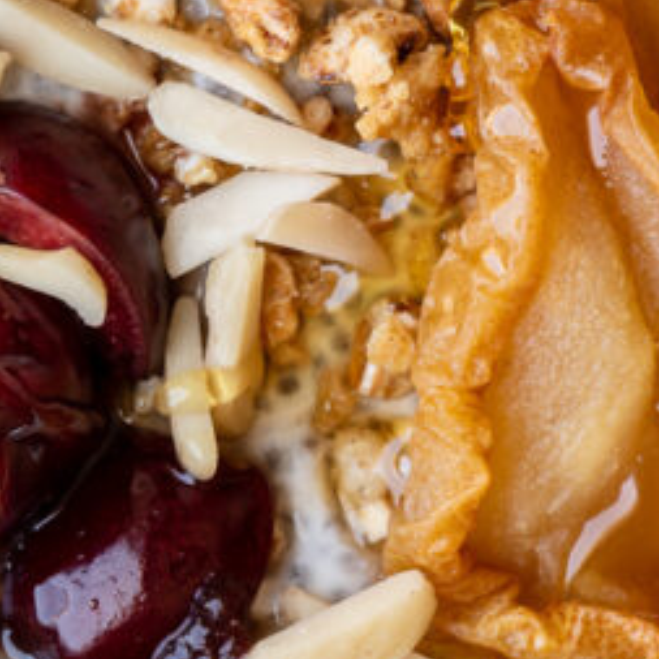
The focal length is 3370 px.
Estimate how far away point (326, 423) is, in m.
0.24
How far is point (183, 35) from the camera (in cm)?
24.2
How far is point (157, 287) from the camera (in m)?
0.24
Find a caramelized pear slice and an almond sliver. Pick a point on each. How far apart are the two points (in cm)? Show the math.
Caramelized pear slice: pixel (647, 394), depth ≈ 24.0 cm
Almond sliver: pixel (248, 136), depth ≈ 24.0 cm
Difference across the image ≈ 3.4 cm
Depth difference = 24.0 - 24.0 = 0.0 cm
Total distance = √(difference across the image² + depth difference²) = √(3.4² + 0.0²) = 3.4 cm
